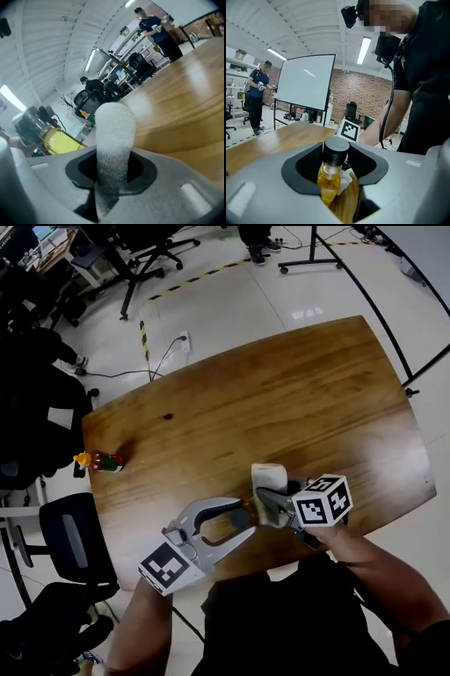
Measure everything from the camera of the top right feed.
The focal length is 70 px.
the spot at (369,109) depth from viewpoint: 3.05 m
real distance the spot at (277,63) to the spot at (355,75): 4.51 m
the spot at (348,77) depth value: 2.98 m
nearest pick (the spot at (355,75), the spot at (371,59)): the spot at (371,59)
